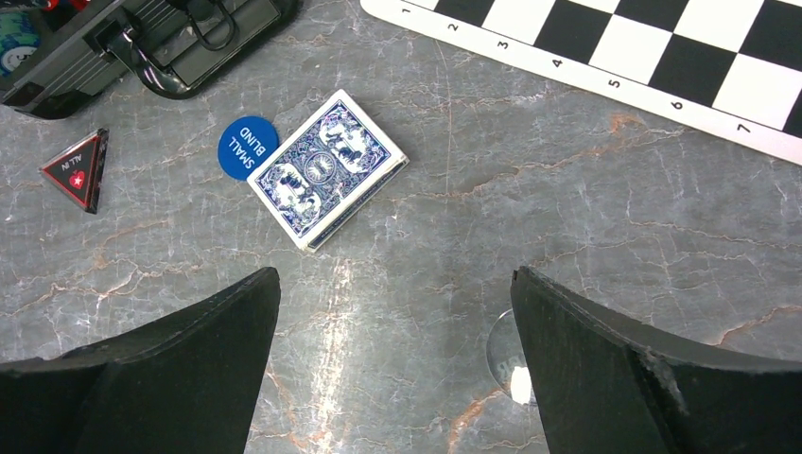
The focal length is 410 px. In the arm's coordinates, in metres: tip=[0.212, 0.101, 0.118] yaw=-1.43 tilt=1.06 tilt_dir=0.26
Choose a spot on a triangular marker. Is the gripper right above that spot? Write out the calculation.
Triangular marker: at (74, 169)
Going straight down, the gripper lands at: (435, 283)
Error right in the picture ≈ -0.289 m
Error up in the picture ≈ 0.092 m
Picture right, in the arm's axes = (cos(yaw), sin(yaw)) = (cos(-1.43), sin(-1.43)) = (0.140, -0.990)
Picture up, in the arm's axes = (-sin(yaw), cos(yaw)) = (0.990, 0.140)
Move = error right × picture right + error up × picture up = -0.289 × (0.140, -0.990) + 0.092 × (0.990, 0.140) = (0.051, 0.299) m
New position = tip + move = (0.212, 0.101) + (0.051, 0.299) = (0.263, 0.400) m
Length of the move = √(0.051² + 0.299²) = 0.303 m
Lined up (within 0.02 m)? 0.303 ≥ 0.02, so no
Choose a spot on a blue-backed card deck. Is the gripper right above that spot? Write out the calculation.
Blue-backed card deck: at (338, 160)
Going straight down, the gripper lands at: (435, 283)
Error right in the picture ≈ -0.059 m
Error up in the picture ≈ 0.078 m
Picture right, in the arm's axes = (cos(yaw), sin(yaw)) = (cos(-1.43), sin(-1.43)) = (0.140, -0.990)
Picture up, in the arm's axes = (-sin(yaw), cos(yaw)) = (0.990, 0.140)
Move = error right × picture right + error up × picture up = -0.059 × (0.140, -0.990) + 0.078 × (0.990, 0.140) = (0.069, 0.069) m
New position = tip + move = (0.212, 0.101) + (0.069, 0.069) = (0.281, 0.170) m
Length of the move = √(0.069² + 0.069²) = 0.098 m
Lined up (within 0.02 m)? 0.098 ≥ 0.02, so no
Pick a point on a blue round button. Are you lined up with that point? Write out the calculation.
Blue round button: at (249, 139)
Going straight down, the gripper lands at: (435, 283)
Error right in the picture ≈ -0.134 m
Error up in the picture ≈ 0.105 m
Picture right, in the arm's axes = (cos(yaw), sin(yaw)) = (cos(-1.43), sin(-1.43)) = (0.140, -0.990)
Picture up, in the arm's axes = (-sin(yaw), cos(yaw)) = (0.990, 0.140)
Move = error right × picture right + error up × picture up = -0.134 × (0.140, -0.990) + 0.105 × (0.990, 0.140) = (0.085, 0.147) m
New position = tip + move = (0.212, 0.101) + (0.085, 0.147) = (0.297, 0.248) m
Length of the move = √(0.085² + 0.147²) = 0.170 m
Lined up (within 0.02 m)? 0.170 ≥ 0.02, so no
